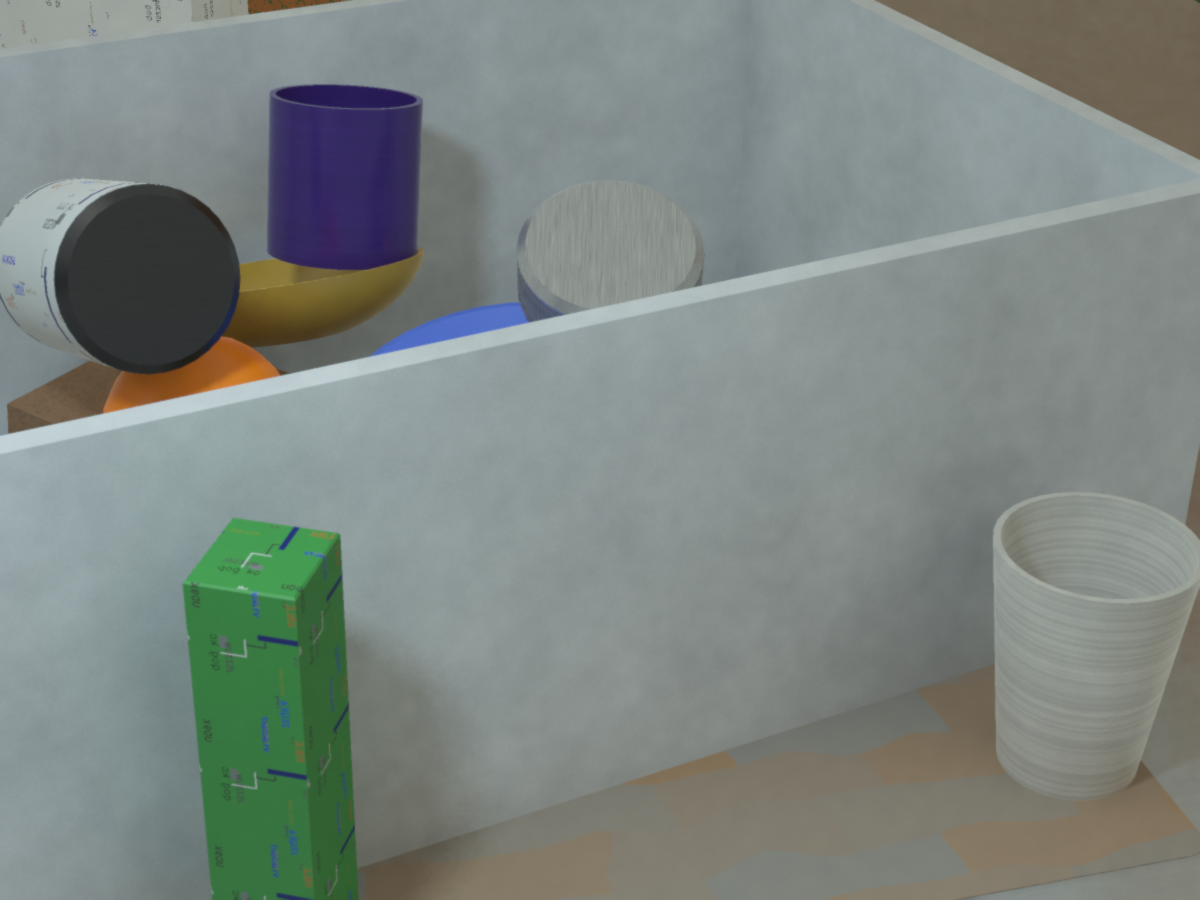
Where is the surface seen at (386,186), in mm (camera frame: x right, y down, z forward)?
(-103, -127, 1025)

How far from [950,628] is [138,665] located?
14.94 inches

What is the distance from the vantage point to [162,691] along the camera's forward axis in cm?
77.0

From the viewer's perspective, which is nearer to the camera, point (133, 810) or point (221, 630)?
point (221, 630)

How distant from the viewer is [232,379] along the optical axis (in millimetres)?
872

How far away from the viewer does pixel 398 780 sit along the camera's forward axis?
843 millimetres

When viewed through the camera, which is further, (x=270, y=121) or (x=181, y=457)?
(x=270, y=121)

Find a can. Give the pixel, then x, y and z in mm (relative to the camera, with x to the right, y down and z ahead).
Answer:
(605,249), at (2, -90, 960)

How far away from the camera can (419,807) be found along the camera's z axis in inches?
33.64

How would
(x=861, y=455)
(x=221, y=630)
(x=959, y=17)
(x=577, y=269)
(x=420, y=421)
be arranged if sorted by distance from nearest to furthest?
1. (x=221, y=630)
2. (x=420, y=421)
3. (x=861, y=455)
4. (x=577, y=269)
5. (x=959, y=17)

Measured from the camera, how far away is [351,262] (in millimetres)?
1028

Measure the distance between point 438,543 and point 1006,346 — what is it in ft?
0.863

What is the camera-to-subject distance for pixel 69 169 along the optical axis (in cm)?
107.7

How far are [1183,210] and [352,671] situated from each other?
0.404 m

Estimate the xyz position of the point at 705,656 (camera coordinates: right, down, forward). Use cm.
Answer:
(4.4, 8.7, 89.3)

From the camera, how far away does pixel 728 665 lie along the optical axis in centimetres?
90.2

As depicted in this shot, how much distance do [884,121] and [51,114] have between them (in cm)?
43.1

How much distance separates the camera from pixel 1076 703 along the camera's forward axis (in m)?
0.868
